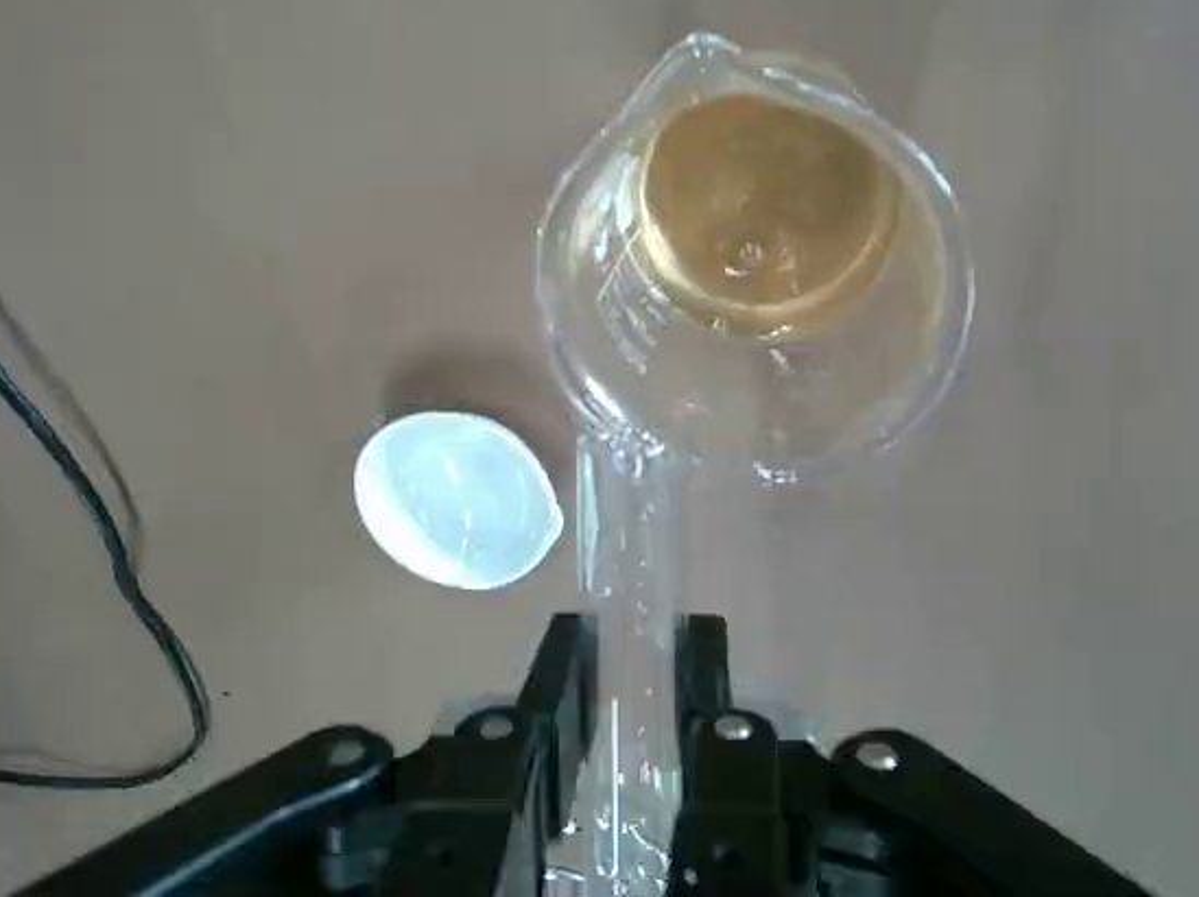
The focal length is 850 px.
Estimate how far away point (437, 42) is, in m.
0.231
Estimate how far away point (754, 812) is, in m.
0.085
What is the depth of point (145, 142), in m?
0.254
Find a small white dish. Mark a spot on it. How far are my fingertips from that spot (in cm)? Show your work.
Where the fingertips would meet: pixel (640, 660), depth: about 15.6 cm
Small white dish: pixel (455, 494), depth: about 27.6 cm
Ahead = object depth - fingertip depth = 27.6 - 15.6 = 12.0 cm
Right of the fingertips: about -6.6 cm
Down from the fingertips: about -1.5 cm
Total distance = sqrt(ahead^2 + right^2 + down^2) = sqrt(12.0^2 + (-6.6)^2 + (-1.5)^2) = 13.8 cm
